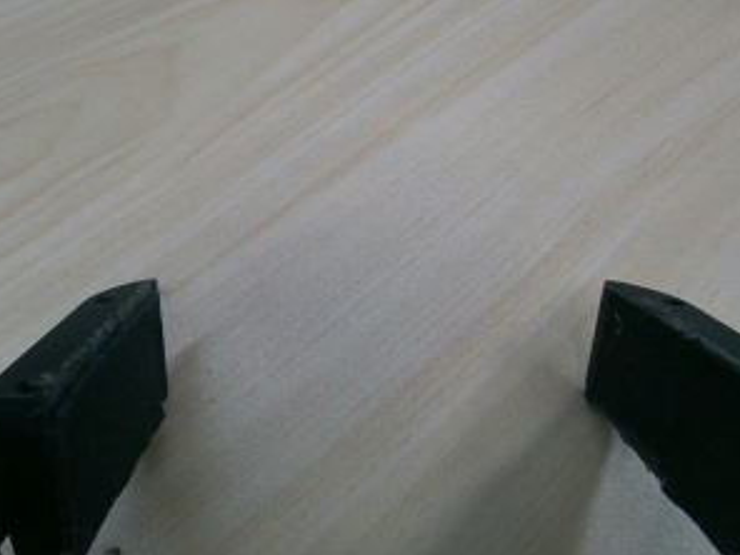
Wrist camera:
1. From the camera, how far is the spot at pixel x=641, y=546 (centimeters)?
9.6cm
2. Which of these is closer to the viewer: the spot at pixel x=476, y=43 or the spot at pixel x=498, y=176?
the spot at pixel x=498, y=176
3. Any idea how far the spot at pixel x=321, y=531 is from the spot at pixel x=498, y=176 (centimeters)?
8.7cm
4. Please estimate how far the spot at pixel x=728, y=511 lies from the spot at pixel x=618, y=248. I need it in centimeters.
6.6cm
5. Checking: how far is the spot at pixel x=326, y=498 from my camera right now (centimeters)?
9.6cm
